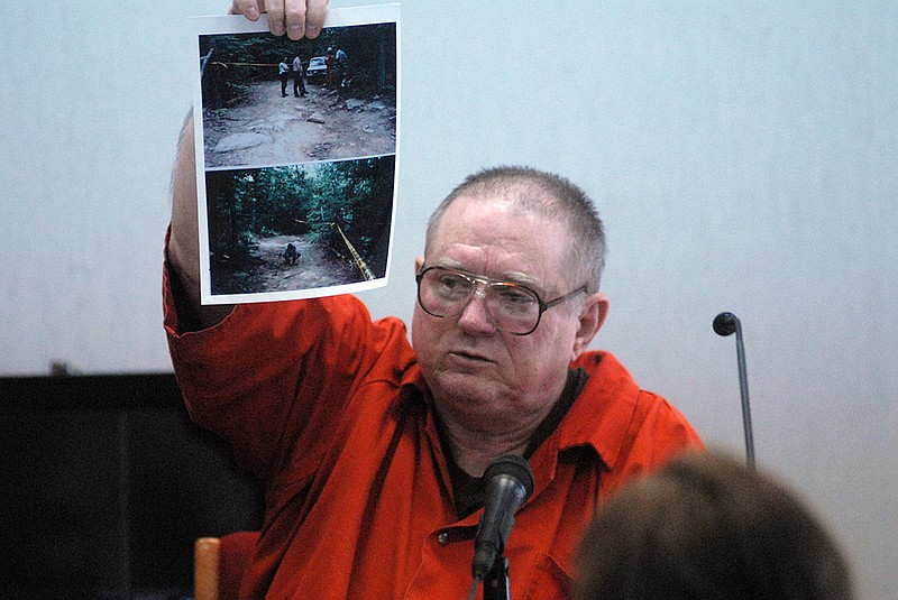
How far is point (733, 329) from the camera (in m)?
4.337
